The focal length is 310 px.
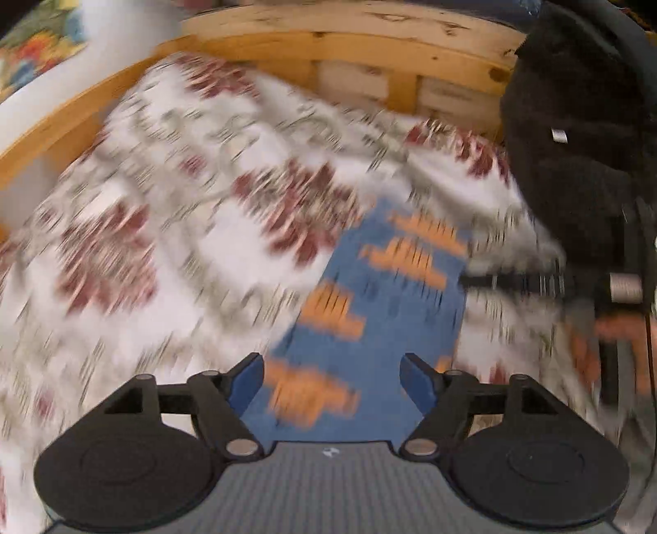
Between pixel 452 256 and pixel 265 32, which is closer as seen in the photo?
pixel 452 256

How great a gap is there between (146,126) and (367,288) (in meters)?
0.415

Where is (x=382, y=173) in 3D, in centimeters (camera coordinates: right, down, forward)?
(6.2, -13.6, 34.9)

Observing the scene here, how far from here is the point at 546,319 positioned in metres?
0.283

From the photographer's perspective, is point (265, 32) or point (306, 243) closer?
point (306, 243)

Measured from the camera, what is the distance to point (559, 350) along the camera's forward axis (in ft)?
0.871

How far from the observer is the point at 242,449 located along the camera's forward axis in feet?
0.188

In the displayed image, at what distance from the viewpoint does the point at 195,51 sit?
0.473 metres

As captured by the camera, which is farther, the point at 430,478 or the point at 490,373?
the point at 490,373

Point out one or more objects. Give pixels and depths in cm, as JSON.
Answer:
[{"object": "dark bar", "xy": [513, 283], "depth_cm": 27.7}, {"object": "floral bedspread", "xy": [164, 255], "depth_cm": 32.6}]

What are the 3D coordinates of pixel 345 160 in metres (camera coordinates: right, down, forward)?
(0.017, -0.161, 0.372)

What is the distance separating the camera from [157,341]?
0.946ft

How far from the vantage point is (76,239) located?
11.90 inches

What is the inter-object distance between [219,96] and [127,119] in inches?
6.72

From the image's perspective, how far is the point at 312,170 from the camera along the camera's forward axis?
37.2 centimetres

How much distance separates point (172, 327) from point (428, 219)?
1.046 ft

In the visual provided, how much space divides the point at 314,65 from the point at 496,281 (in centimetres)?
47.1

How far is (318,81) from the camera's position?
479 mm
